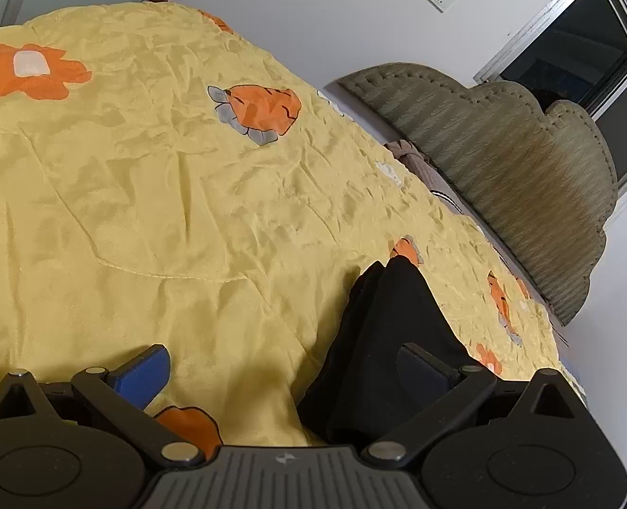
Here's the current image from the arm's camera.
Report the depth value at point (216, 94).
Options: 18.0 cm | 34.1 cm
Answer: 34.1 cm
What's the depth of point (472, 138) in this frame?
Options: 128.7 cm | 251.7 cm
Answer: 128.7 cm
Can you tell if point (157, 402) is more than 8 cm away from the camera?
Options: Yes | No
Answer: Yes
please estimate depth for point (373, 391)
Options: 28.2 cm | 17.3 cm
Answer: 17.3 cm
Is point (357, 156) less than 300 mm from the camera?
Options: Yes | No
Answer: No
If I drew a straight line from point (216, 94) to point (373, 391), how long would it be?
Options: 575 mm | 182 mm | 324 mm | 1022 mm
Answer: 324 mm
